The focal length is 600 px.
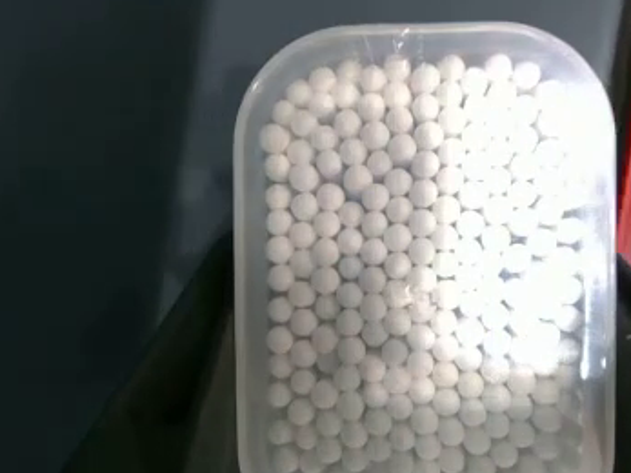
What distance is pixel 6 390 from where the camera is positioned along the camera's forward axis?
0.761 ft

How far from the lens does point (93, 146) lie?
9.09 inches

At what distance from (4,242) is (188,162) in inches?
2.95

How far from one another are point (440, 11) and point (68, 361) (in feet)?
0.586

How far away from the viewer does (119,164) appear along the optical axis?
22.9 cm

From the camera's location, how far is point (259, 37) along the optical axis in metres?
0.220

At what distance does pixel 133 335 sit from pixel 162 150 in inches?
2.68

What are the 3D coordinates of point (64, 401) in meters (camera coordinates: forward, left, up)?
(0.227, 0.091, -0.061)

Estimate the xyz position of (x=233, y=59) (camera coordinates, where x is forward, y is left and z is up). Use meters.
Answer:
(0.223, 0.029, 0.063)

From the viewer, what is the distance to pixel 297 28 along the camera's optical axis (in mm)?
214

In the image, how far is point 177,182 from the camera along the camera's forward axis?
22.6 cm

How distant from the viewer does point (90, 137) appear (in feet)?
0.758

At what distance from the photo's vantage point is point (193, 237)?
0.221 m

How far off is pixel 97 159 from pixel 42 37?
0.050 metres

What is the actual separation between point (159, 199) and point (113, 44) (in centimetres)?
5.9

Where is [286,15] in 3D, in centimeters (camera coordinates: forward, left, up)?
(21.6, 1.0, 7.6)

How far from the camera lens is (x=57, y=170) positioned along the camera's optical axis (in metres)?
0.232

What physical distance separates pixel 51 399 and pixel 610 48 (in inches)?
8.82
